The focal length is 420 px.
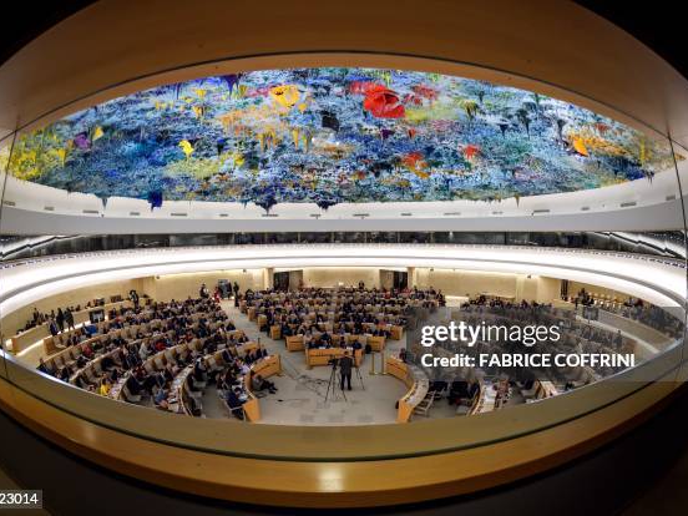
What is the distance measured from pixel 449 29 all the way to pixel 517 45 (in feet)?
1.12

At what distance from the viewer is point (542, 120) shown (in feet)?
42.6

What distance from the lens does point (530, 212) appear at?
21.8m

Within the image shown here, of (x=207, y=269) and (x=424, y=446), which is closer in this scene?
(x=424, y=446)

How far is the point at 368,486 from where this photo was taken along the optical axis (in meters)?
1.55

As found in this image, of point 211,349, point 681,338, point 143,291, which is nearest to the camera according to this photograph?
point 681,338

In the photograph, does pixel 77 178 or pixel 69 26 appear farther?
pixel 77 178

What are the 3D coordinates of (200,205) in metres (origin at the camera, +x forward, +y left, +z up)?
(23.46, 8.16, 2.99)

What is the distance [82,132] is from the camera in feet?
41.5

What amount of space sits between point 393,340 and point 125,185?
1358 cm

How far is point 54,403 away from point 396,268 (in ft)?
83.4

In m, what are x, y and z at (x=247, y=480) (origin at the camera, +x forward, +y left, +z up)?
(1.59, 0.37, -0.85)

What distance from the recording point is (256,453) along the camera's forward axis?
64.6 inches

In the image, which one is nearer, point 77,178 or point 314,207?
point 77,178

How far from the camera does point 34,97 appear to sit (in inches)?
89.0

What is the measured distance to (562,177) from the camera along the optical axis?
1812 cm

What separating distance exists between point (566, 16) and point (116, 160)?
16.9 metres

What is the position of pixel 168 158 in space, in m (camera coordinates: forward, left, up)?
(16.43, 6.95, 3.93)

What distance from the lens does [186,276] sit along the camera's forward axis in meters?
24.1

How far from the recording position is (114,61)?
211cm

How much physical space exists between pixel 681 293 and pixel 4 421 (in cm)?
1528

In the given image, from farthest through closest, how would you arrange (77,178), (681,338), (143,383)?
1. (77,178)
2. (143,383)
3. (681,338)

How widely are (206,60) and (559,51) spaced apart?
1.81 metres
